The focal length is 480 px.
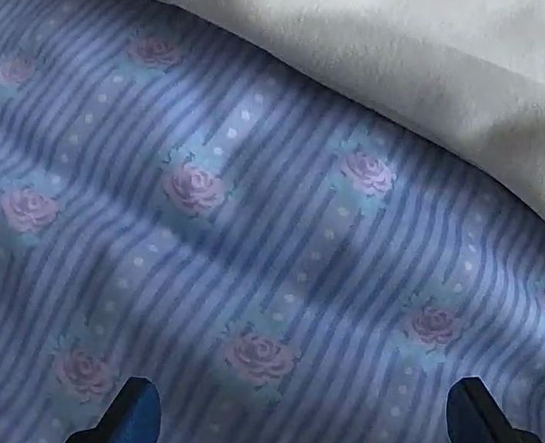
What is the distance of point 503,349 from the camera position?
169 millimetres

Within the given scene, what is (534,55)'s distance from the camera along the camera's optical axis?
0.181m

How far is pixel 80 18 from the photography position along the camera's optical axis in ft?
0.625

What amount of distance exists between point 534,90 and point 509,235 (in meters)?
0.063

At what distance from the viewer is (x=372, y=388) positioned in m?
0.161

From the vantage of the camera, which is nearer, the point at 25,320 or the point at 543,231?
the point at 25,320

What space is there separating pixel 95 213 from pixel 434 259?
0.430 feet

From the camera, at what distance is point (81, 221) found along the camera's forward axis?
0.170 m

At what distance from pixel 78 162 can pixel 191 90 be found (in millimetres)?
53

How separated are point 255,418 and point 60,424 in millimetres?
72

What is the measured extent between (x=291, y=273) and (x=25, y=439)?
0.119m

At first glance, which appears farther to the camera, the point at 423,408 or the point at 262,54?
the point at 262,54

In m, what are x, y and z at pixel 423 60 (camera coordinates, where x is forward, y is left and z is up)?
(0.172, -0.058, 0.064)

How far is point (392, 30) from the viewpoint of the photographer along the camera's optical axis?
0.172 meters

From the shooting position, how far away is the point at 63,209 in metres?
0.171

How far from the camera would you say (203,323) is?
0.163 metres

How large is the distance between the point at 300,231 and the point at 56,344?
3.95 inches

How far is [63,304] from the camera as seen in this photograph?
161 millimetres

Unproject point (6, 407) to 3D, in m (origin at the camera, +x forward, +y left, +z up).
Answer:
(0.148, 0.101, -0.067)

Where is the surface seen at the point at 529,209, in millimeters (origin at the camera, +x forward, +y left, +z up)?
(184, -111, 7)
